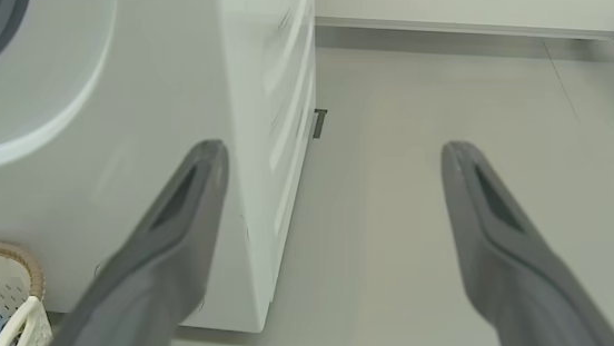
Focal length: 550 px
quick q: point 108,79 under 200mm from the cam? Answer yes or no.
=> No.
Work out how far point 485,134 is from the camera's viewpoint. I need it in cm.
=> 85.6cm.
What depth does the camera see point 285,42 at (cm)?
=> 57.0cm.
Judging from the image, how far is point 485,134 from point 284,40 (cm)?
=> 43.6cm.
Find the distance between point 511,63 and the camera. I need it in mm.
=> 1028mm.
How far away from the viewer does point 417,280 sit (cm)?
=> 64.2cm.
